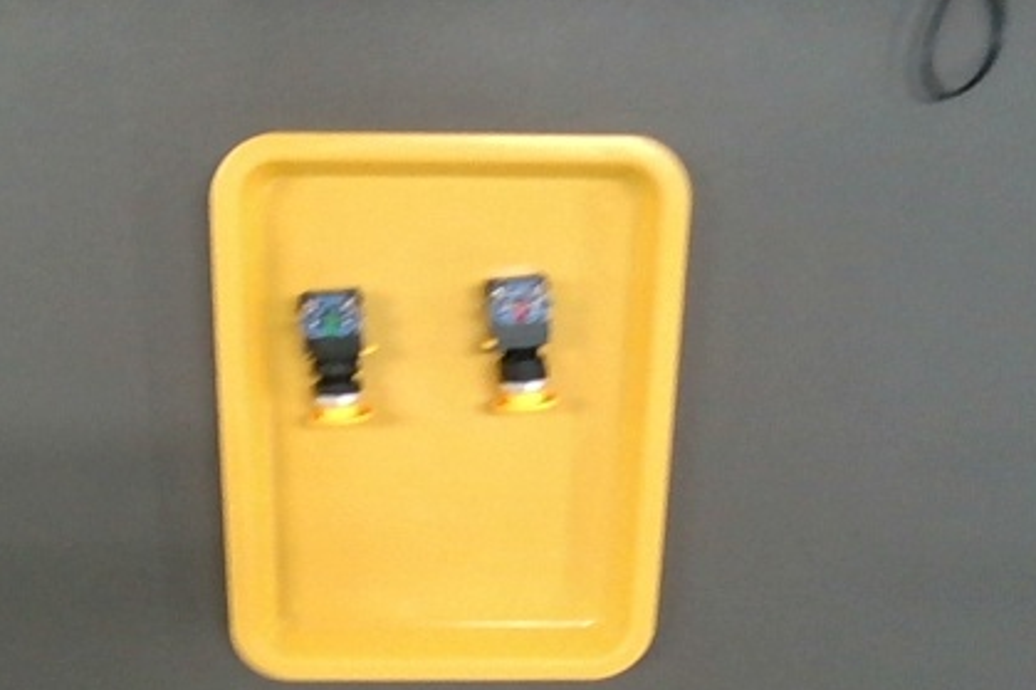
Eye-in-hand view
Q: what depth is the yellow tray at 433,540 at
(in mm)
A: It's about 616 millimetres away.
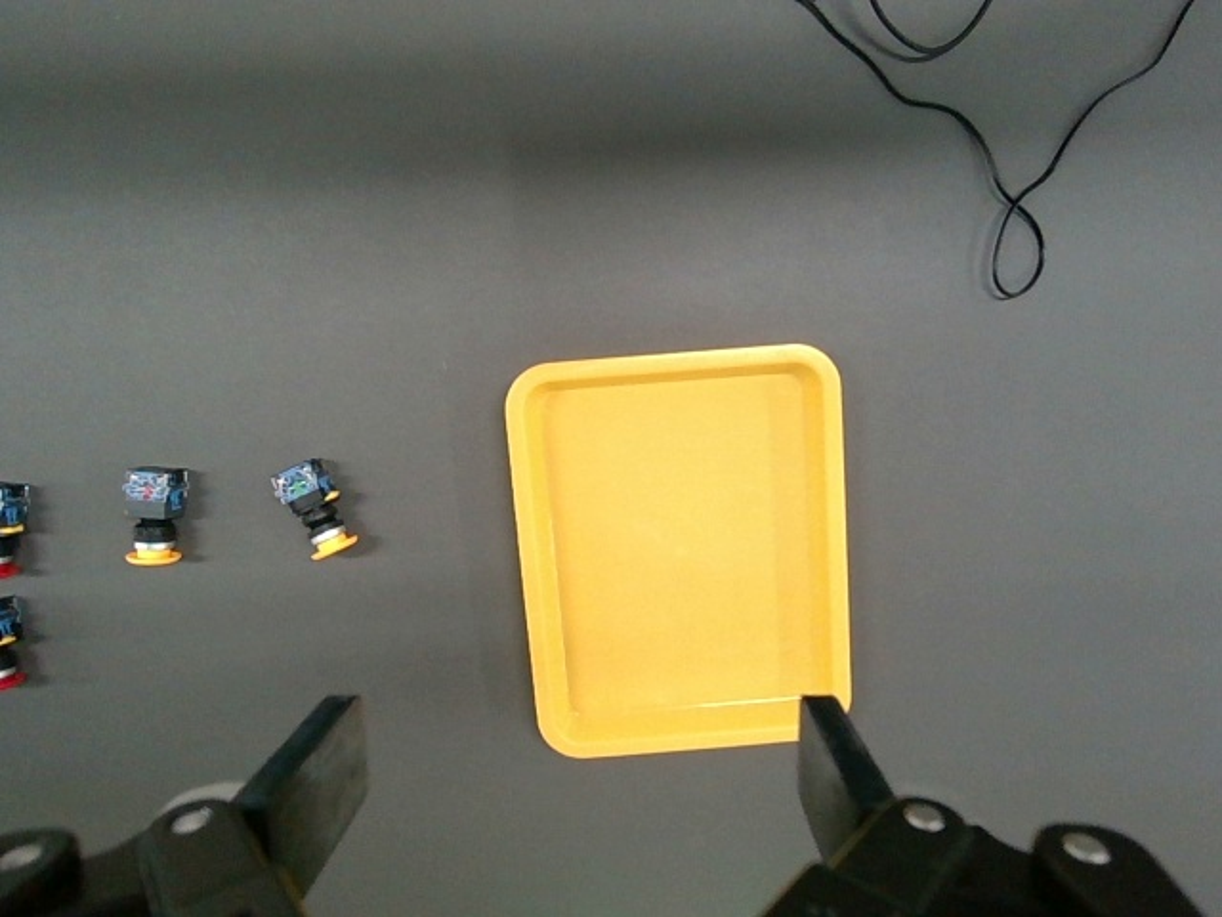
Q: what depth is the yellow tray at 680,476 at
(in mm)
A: It's about 619 millimetres away.
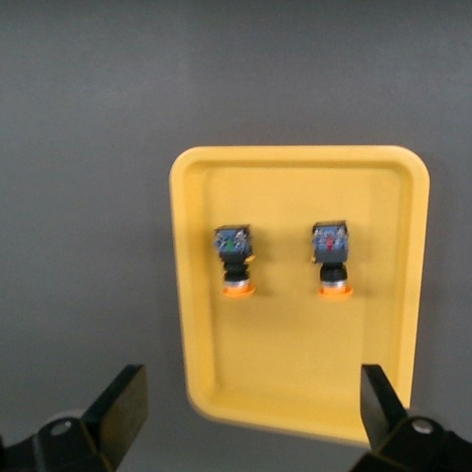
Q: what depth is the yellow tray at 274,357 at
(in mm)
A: It's about 483 millimetres away.
